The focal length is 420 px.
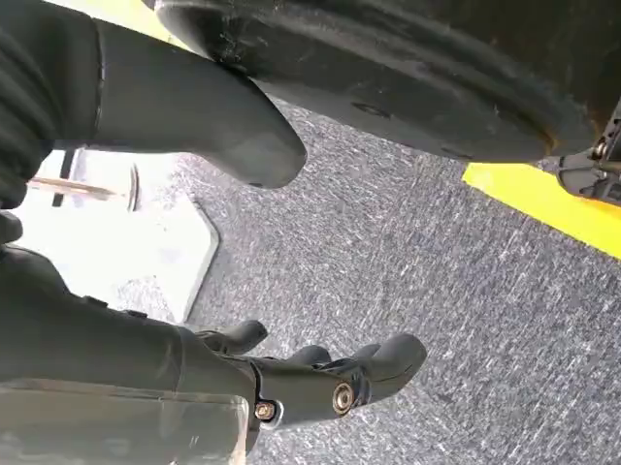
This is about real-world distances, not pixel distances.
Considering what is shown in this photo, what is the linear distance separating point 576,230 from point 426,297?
0.751ft

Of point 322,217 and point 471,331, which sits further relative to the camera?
point 322,217

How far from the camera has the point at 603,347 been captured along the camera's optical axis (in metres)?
0.460

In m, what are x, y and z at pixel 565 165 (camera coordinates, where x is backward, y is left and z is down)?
(-0.497, -0.304, -0.080)

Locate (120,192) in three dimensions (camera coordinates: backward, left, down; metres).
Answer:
(-1.772, 0.800, -0.170)

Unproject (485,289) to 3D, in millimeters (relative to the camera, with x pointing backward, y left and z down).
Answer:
(-573, -240, 78)

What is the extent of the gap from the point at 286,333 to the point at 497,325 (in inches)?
18.42

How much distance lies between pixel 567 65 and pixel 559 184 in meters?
0.515

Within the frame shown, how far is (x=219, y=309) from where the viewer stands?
1.139 meters

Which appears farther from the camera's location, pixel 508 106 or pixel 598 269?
pixel 598 269

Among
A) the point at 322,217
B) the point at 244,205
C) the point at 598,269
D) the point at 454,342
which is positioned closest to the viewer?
the point at 598,269

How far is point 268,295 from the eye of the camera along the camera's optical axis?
0.973m

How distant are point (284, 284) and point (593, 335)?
0.595m

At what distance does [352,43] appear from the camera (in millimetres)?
61

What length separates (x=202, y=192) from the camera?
1305 mm

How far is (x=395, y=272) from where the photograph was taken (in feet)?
2.282

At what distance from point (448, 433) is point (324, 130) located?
603mm

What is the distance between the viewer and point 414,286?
66.3 centimetres

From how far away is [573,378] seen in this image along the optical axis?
18.82 inches

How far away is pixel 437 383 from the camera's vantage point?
0.614m

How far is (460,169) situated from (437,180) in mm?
42

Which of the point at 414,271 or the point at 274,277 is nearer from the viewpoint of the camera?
the point at 414,271

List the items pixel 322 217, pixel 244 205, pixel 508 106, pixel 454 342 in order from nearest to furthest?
pixel 508 106
pixel 454 342
pixel 322 217
pixel 244 205
